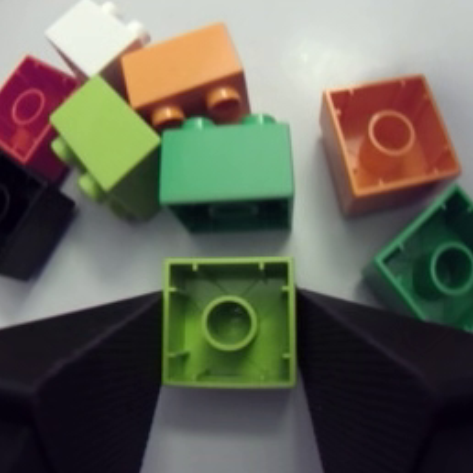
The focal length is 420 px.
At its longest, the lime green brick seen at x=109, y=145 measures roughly 4 cm.
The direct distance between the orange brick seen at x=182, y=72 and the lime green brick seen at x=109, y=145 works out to 3 cm.
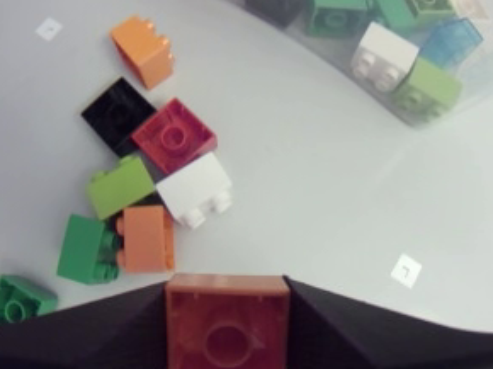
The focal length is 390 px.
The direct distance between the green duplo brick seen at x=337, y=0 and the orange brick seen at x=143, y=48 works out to 10 cm.
